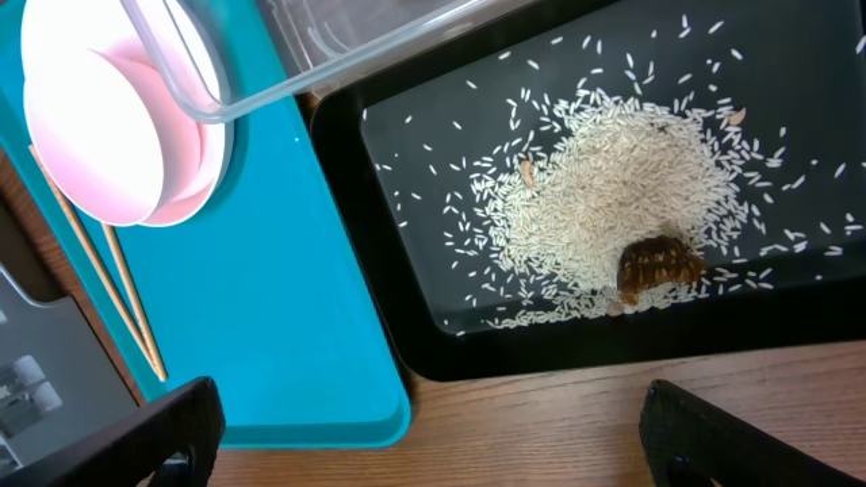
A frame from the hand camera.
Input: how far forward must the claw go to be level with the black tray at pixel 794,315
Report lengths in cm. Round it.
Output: 11 centimetres along the approach axis.
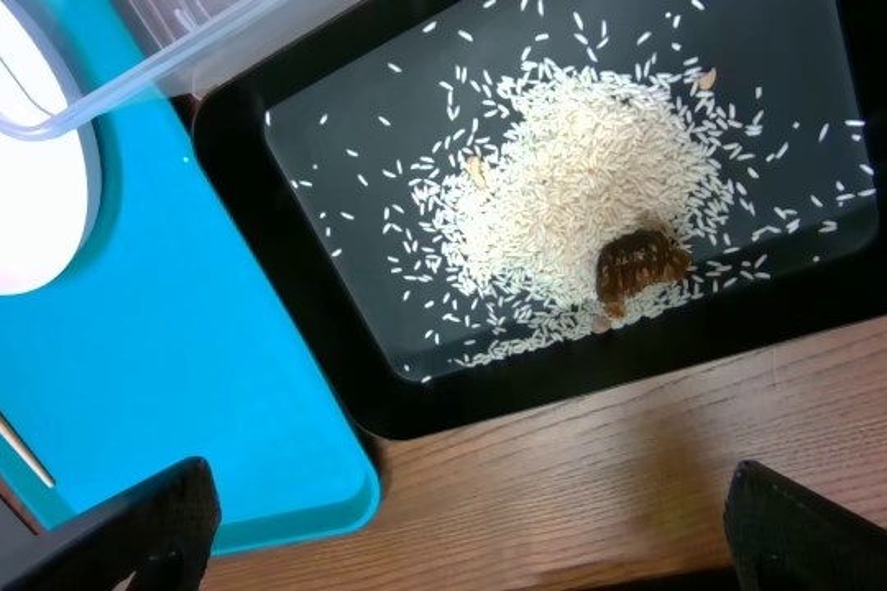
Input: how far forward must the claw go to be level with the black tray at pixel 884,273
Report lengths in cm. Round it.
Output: 13 centimetres along the approach axis.
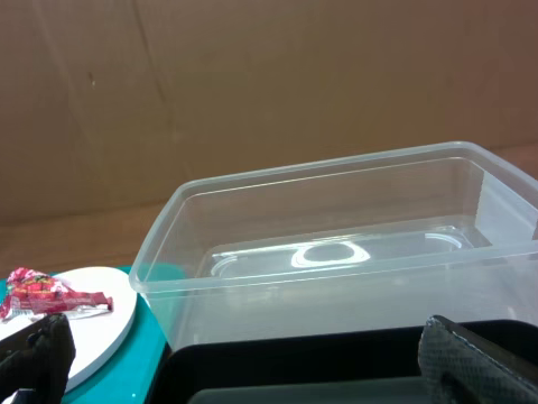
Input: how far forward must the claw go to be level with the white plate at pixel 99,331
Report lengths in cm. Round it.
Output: 20 centimetres along the approach axis.
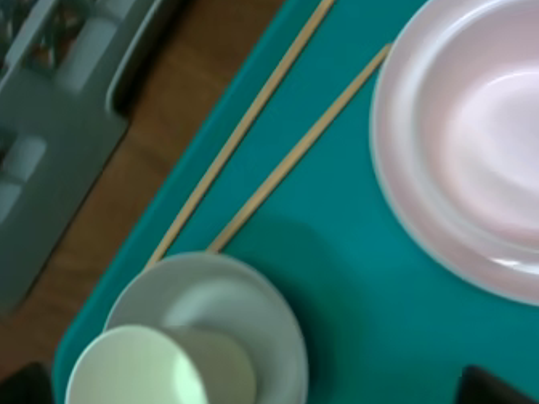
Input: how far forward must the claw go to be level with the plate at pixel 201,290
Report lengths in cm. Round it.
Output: 19 centimetres along the approach axis.
